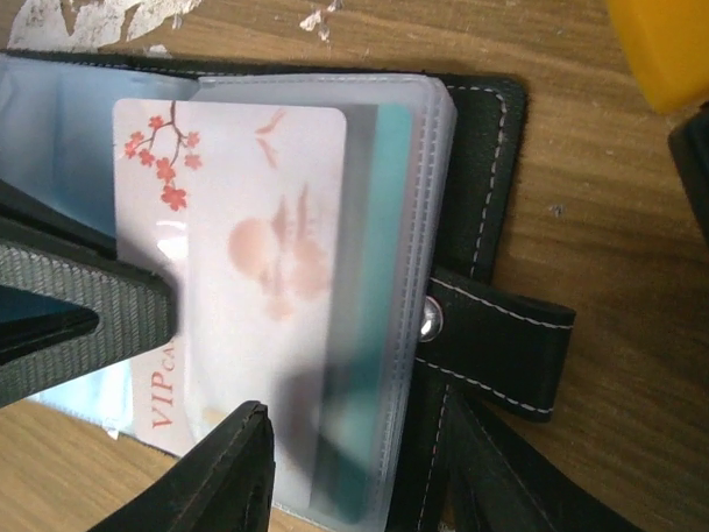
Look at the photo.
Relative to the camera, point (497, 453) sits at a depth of 70 mm.
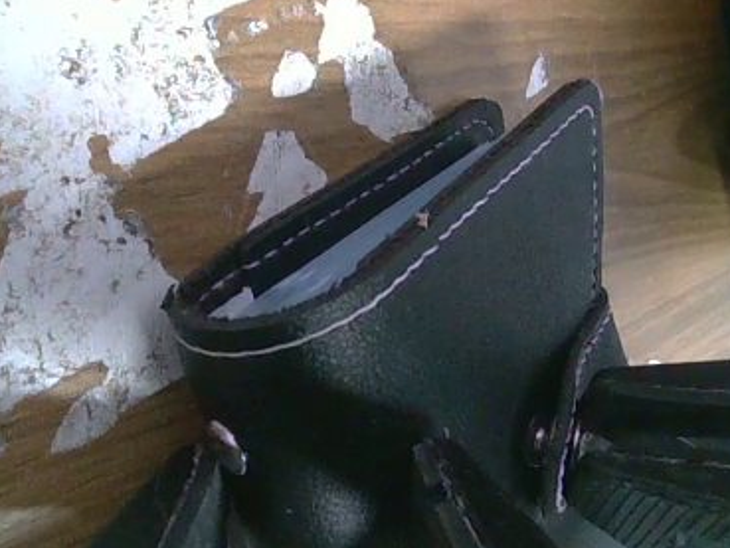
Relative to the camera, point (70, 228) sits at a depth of 79 mm.
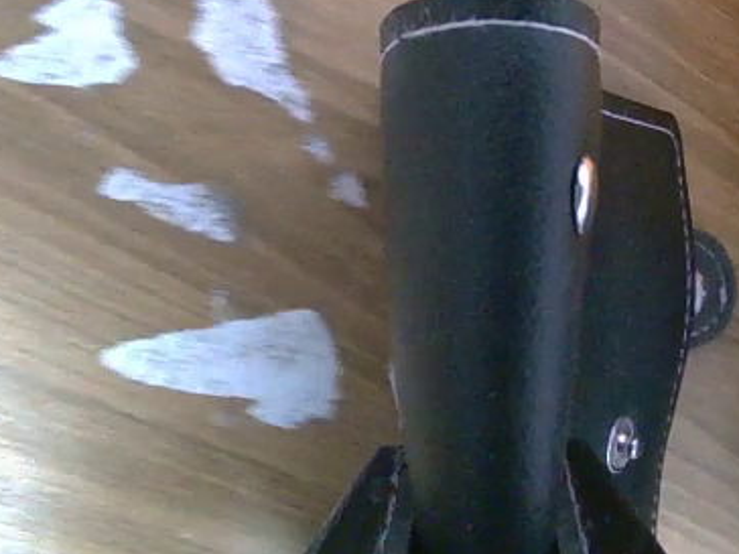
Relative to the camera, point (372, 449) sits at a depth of 130 mm.
